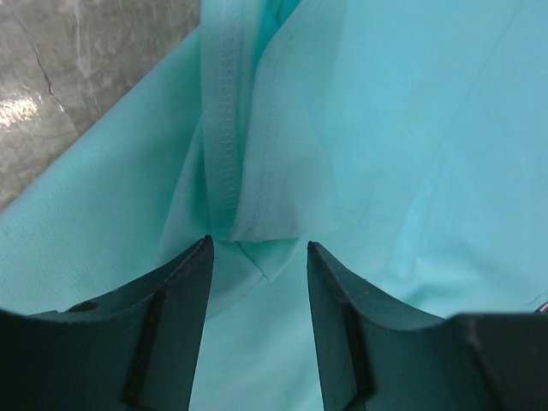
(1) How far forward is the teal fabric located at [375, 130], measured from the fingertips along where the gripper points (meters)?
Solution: 0.093m
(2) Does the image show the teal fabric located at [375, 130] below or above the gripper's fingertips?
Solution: Above
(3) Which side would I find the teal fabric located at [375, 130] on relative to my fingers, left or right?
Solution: Right
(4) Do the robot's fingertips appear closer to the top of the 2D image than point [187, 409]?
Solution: Yes
